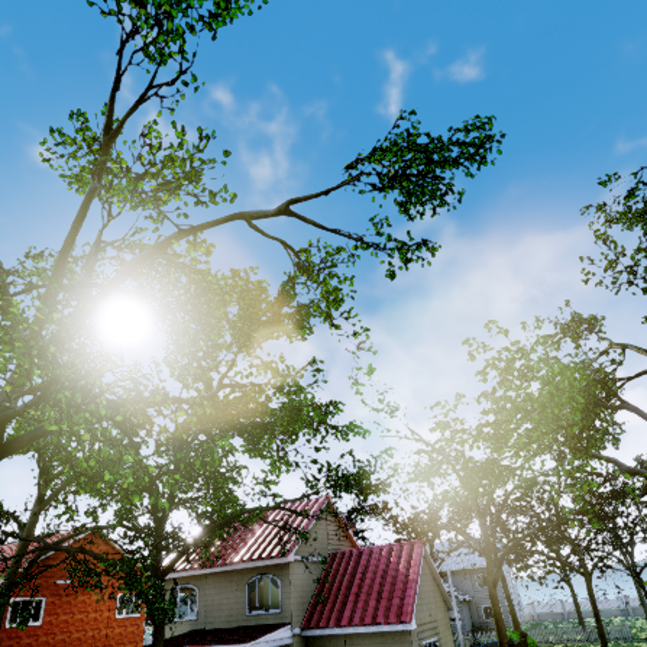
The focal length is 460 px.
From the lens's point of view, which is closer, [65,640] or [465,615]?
[65,640]

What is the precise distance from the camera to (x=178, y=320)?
696 inches

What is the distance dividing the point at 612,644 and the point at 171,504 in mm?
34704

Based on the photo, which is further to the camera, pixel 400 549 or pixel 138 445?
pixel 400 549

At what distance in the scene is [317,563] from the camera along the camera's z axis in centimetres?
2262

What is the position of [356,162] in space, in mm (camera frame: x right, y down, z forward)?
(1366, -6629, 20129)

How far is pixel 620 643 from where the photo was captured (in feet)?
104

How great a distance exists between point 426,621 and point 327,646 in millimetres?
4520

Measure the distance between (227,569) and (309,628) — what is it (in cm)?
476

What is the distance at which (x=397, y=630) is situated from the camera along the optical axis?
1817cm

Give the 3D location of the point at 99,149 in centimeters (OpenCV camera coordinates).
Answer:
(-838, -637, 1782)

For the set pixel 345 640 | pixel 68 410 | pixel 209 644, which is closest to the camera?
pixel 68 410

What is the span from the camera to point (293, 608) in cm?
1971

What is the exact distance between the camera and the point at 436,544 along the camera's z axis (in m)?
55.7

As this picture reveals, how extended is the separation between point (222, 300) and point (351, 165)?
7.85 m

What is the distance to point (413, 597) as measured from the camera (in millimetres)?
18868

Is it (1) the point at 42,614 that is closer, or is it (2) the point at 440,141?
(2) the point at 440,141

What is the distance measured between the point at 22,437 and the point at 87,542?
50.6ft

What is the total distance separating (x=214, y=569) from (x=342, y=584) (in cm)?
631

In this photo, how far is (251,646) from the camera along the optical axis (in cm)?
1682

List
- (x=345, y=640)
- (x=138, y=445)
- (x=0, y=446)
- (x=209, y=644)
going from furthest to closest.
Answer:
(x=345, y=640) > (x=209, y=644) > (x=0, y=446) > (x=138, y=445)

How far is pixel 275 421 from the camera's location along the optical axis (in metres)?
17.0

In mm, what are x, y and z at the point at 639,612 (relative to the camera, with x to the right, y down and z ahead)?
(34980, 32260, 49058)
